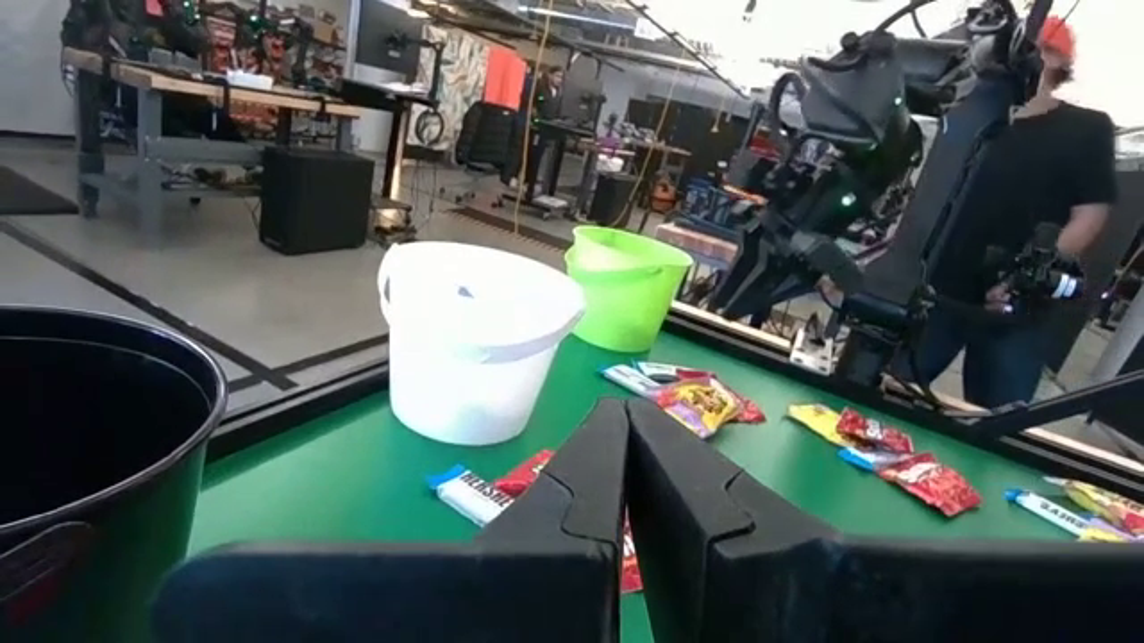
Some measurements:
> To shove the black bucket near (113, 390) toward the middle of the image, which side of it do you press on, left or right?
left
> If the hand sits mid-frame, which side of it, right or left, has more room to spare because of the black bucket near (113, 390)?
right
